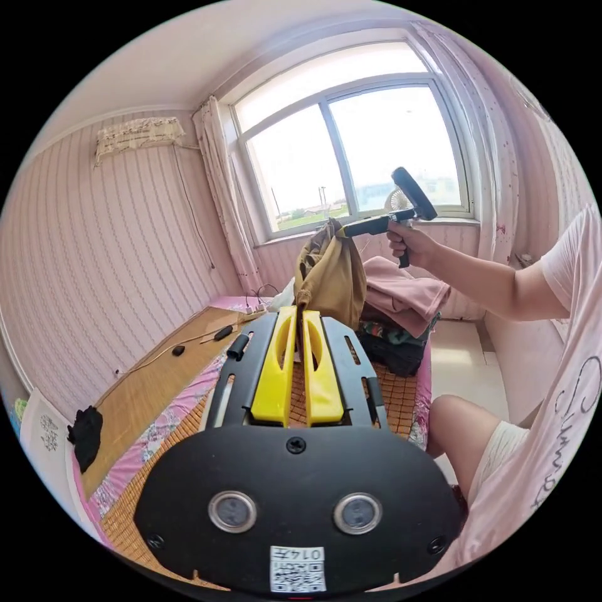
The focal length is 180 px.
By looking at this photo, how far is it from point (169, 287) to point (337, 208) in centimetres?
165.0

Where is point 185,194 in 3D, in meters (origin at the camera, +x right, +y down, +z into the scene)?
(-1.133, -1.062, 1.244)

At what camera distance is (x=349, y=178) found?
3.751 ft

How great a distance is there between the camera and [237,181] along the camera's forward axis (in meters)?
1.36

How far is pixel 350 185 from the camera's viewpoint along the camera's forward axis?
3.876ft

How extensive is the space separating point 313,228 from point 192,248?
1173 millimetres

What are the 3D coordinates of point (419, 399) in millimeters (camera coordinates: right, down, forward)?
(389, 315, 475)

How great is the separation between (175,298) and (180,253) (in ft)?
1.36

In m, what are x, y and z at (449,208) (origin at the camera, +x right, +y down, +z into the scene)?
(1.025, -0.694, 0.876)

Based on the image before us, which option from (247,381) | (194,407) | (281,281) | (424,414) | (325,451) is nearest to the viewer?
(325,451)

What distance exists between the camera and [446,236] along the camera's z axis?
93.4cm

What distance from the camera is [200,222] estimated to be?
4.715ft

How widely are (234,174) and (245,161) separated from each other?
0.22 meters

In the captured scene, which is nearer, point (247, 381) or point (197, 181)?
point (247, 381)

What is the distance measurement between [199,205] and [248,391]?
1957 millimetres

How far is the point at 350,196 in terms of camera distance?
1.24m

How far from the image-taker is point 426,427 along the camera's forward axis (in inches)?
15.90

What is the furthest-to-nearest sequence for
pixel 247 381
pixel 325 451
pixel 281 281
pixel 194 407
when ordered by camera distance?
pixel 281 281
pixel 194 407
pixel 247 381
pixel 325 451

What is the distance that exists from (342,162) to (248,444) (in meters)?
1.59

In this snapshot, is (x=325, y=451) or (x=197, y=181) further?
(x=197, y=181)

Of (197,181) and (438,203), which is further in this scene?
(197,181)

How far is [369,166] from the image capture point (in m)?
1.02

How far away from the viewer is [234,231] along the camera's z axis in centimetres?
156.2
